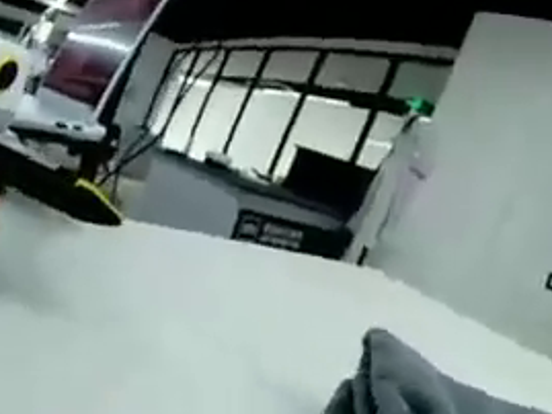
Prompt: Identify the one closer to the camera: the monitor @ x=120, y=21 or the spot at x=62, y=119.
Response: Should be the spot at x=62, y=119.

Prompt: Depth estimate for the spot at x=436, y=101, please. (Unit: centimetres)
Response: Its depth is about 369.8 centimetres.

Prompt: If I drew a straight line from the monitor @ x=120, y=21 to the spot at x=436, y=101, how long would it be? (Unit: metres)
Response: Roughly 3.618 metres in a straight line.

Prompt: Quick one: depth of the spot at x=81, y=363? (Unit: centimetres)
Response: It's 25.6 centimetres away.

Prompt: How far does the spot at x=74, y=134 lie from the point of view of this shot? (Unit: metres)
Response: Roughly 0.481 metres from the viewpoint.

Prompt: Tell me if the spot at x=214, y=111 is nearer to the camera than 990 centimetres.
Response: yes

